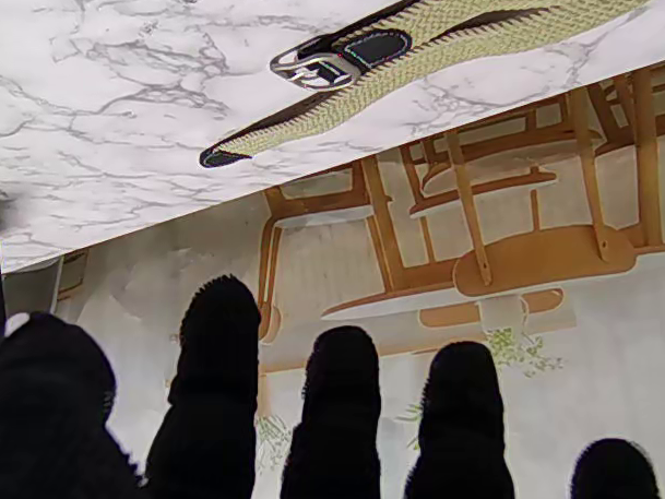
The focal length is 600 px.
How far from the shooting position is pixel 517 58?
390 mm

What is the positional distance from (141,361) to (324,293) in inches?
10.98

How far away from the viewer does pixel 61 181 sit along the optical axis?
0.473 metres

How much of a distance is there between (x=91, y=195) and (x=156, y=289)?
11.43 inches

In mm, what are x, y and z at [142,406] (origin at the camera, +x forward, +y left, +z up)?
(765, 251, -208)

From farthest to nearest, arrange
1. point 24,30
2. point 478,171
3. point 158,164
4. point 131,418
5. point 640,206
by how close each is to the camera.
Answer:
point 131,418
point 478,171
point 640,206
point 158,164
point 24,30

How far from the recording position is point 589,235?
0.624 meters

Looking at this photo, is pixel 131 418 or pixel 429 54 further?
pixel 131 418

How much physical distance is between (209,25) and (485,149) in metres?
0.436

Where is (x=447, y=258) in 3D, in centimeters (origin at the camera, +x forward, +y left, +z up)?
(66.5, -12.6, -1.1)

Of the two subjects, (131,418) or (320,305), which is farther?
(131,418)

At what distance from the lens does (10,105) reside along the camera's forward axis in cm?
33.8

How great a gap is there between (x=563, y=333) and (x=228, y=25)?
1.528ft

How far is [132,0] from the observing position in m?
0.266

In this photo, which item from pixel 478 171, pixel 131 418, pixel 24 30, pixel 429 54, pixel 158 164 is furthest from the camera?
pixel 131 418

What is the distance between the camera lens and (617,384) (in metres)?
0.583

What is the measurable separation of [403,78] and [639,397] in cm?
40.6

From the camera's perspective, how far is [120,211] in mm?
586

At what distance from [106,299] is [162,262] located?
0.376 feet

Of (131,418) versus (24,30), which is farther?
(131,418)

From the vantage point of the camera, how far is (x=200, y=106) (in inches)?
15.07

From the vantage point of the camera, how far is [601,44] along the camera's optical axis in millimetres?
388

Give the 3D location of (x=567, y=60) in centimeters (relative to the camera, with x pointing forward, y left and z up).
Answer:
(40.3, -15.2, 12.1)
